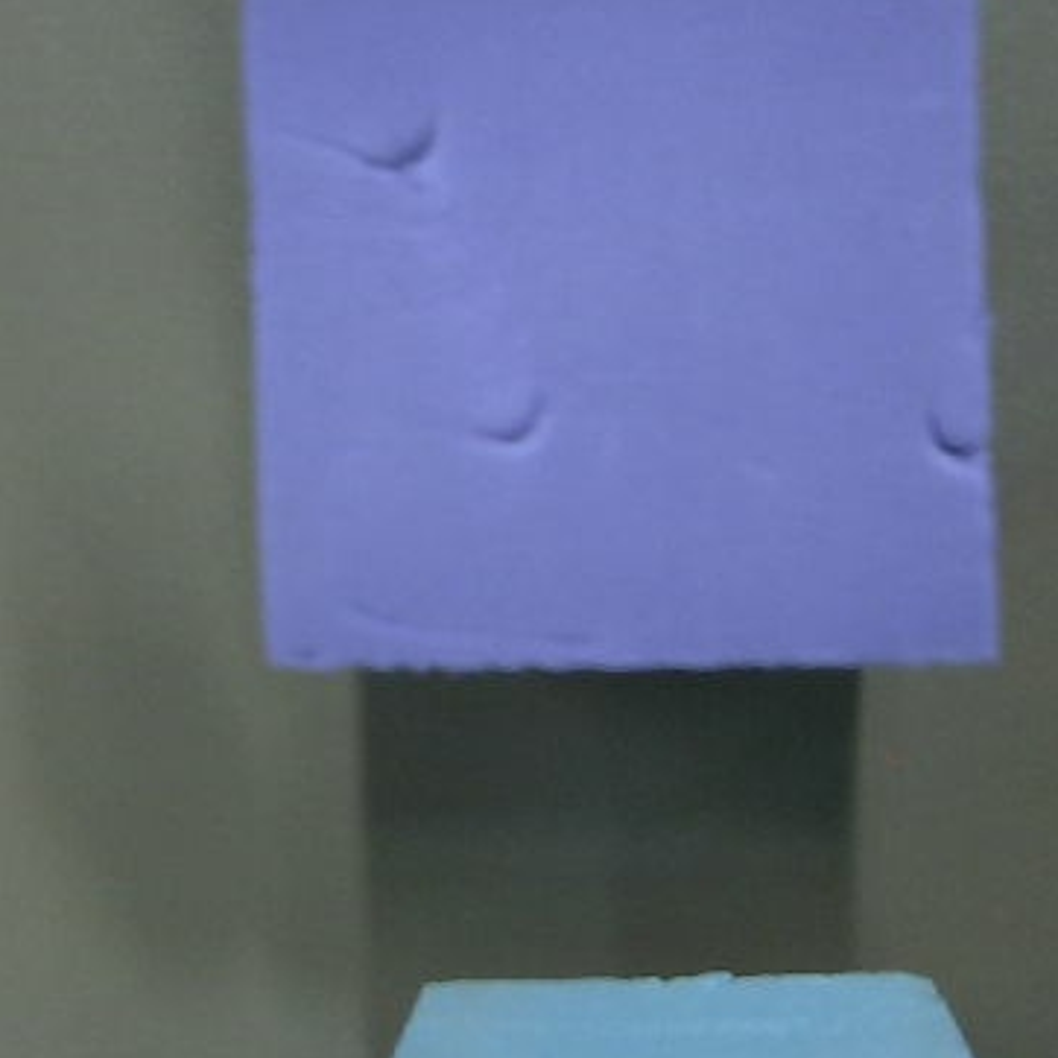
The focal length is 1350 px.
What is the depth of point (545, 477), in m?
0.111
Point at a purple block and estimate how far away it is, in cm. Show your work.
Position in the image: (621, 302)
Edges: (254, 318), (982, 295)
Size in pixels = √((982 − 254)² + (318 − 295)²) = 728 px
Actual size ≈ 6.0 cm
Distance from the camera = focal length × actual size / size in pixels = 1350 × 6.0 / 728 = 11.1 cm
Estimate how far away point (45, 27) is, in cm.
17.3
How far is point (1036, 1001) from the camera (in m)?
0.170
